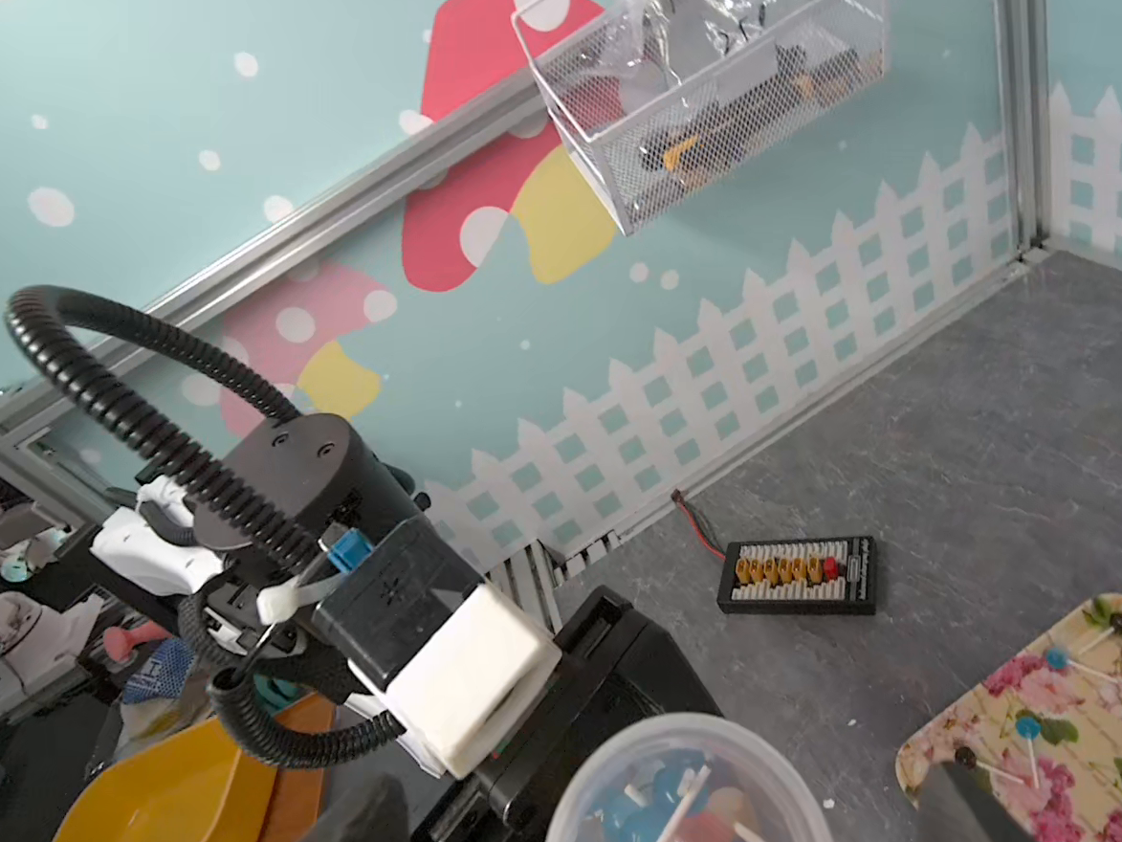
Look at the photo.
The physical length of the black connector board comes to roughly 15.1 centimetres.
